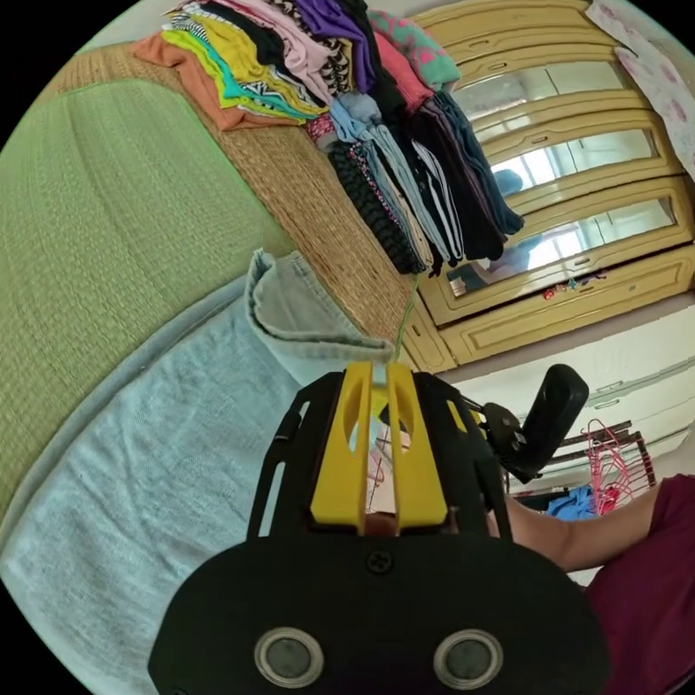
What is the depth value of the folded-back hem, in m? 0.560
Is the surface at 480,359 more in the foreground than the yellow mirrored wardrobe at 572,206? (yes/no) No
